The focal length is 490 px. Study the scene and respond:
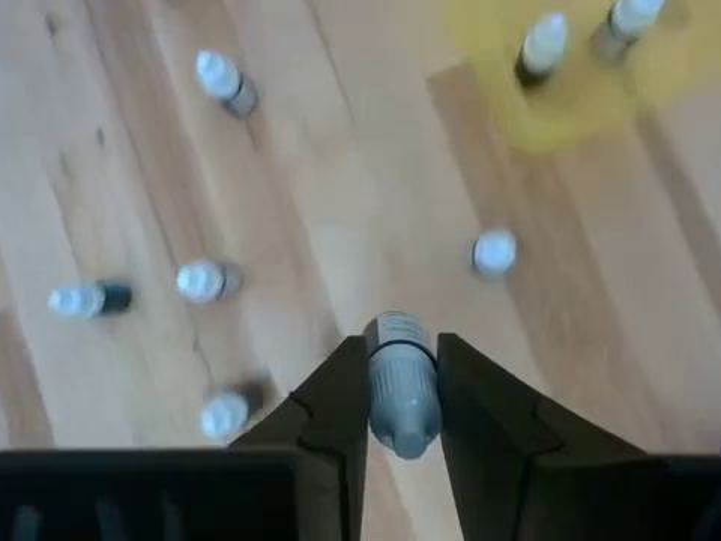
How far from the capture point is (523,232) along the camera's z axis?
9.78 inches

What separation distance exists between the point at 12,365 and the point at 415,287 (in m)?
0.230

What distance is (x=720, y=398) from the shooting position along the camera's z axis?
23.2 centimetres

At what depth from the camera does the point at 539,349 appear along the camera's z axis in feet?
0.797

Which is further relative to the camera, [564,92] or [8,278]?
[8,278]

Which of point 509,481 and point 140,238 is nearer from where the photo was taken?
point 509,481

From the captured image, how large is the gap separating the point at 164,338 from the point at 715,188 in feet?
0.967

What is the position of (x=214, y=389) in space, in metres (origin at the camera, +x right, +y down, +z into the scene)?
(-0.078, 0.064, 0.260)

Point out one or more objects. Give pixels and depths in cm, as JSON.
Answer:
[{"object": "small white-capped bottle", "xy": [401, 394], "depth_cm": 8.9}]

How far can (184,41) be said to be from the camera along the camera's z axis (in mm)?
275

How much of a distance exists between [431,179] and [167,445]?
0.200m

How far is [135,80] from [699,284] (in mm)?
319

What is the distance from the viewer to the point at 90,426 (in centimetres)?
26.5

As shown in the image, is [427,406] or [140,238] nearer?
[427,406]

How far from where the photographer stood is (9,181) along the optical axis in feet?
0.923

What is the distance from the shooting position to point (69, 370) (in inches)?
10.58

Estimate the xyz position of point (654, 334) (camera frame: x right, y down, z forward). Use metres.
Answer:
(0.145, 0.031, 0.237)

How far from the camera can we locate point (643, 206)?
0.242 meters
